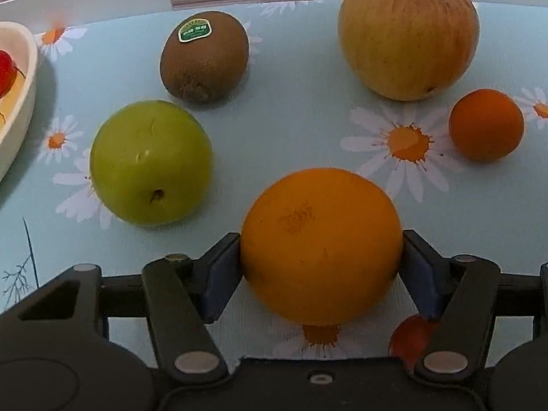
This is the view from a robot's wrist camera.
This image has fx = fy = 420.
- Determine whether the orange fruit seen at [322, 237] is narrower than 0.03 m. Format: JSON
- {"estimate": false}
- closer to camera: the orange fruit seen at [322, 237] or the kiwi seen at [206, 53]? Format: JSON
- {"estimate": "orange fruit"}
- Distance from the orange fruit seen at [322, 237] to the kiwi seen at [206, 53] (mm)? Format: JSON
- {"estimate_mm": 126}
